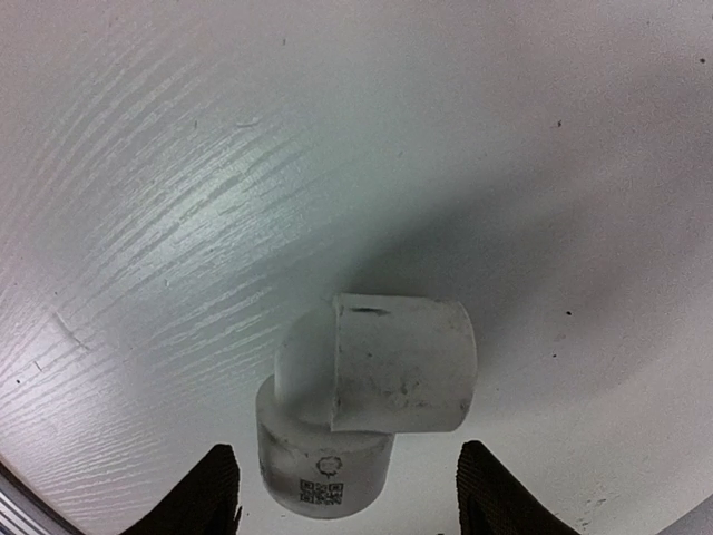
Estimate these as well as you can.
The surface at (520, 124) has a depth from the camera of 8.7 centimeters.
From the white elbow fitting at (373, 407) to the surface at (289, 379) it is 2.0 centimeters.
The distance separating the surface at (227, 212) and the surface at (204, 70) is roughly 3.6 centimeters.
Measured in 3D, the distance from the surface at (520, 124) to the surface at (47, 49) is 13.2 centimeters.
